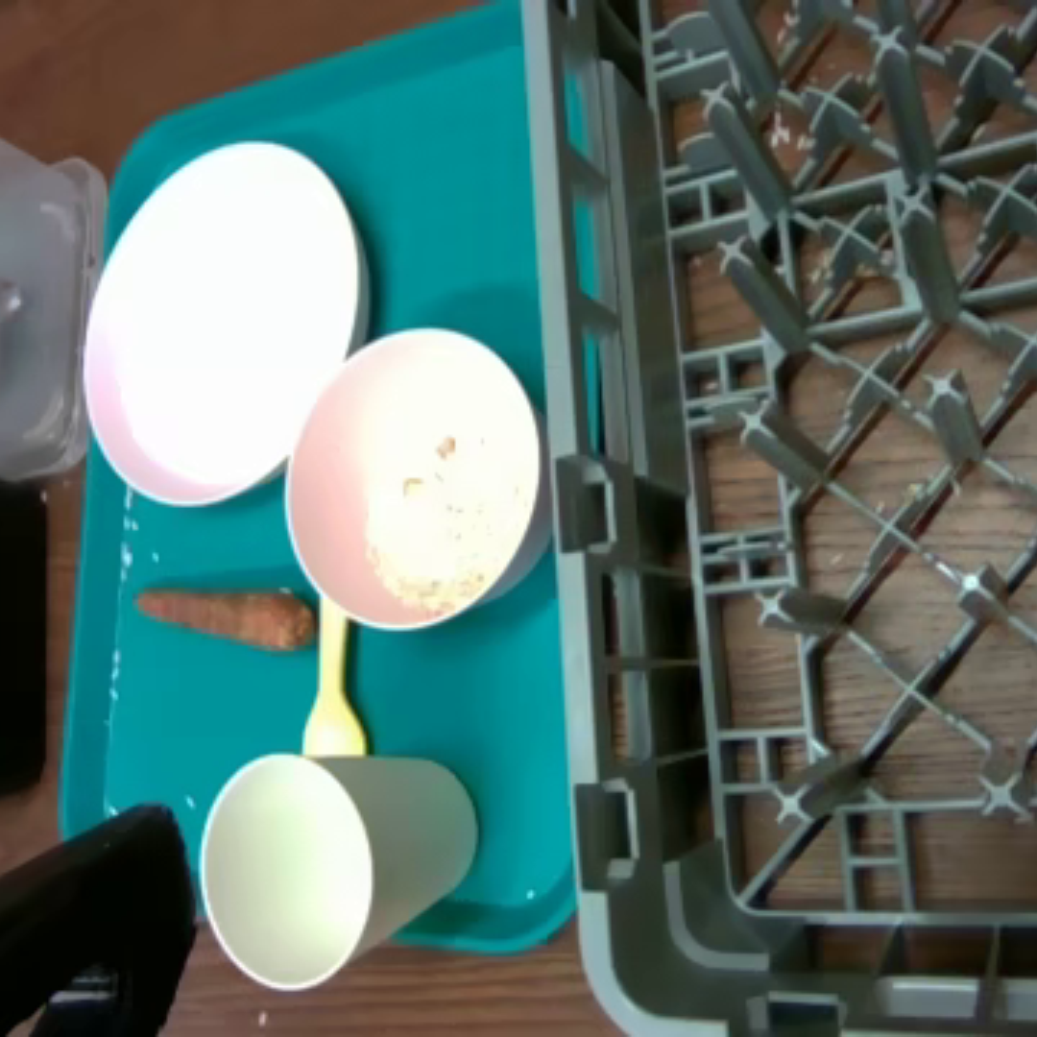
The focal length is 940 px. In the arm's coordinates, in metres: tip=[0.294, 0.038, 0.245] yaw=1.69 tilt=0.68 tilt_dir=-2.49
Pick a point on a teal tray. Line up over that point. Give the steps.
Teal tray: at (398, 113)
Where the gripper would land: (904, 715)
Offset right in the image ≈ -0.235 m
Offset up in the image ≈ 0.283 m
Image right, in the arm's axes = (cos(yaw), sin(yaw)) = (cos(1.69), sin(1.69)) = (-0.119, 0.993)
Image up, in the arm's axes = (-sin(yaw), cos(yaw)) = (-0.993, -0.119)
Move = offset right × image right + offset up × image up = -0.235 × (-0.119, 0.993) + 0.283 × (-0.993, -0.119) = (-0.253, -0.267) m
Goal = tip + move = (0.294, 0.038) + (-0.253, -0.267) = (0.041, -0.229) m
Length of the move = √((-0.253)² + (-0.267)²) = 0.368 m
Lined up before moving (within 0.02 m)? 0.368 ≥ 0.02, so no
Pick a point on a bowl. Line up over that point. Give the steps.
Bowl: at (419, 473)
Where the gripper would land: (904, 715)
Offset right in the image ≈ -0.205 m
Offset up in the image ≈ 0.097 m
Image right, in the arm's axes = (cos(yaw), sin(yaw)) = (cos(1.69), sin(1.69)) = (-0.119, 0.993)
Image up, in the arm's axes = (-sin(yaw), cos(yaw)) = (-0.993, -0.119)
Move = offset right × image right + offset up × image up = -0.205 × (-0.119, 0.993) + 0.097 × (-0.993, -0.119) = (-0.072, -0.215) m
Goal = tip + move = (0.294, 0.038) + (-0.072, -0.215) = (0.222, -0.177) m
Length of the move = √((-0.072)² + (-0.215)²) = 0.227 m
Lined up before moving (within 0.02 m)? 0.227 ≥ 0.02, so no
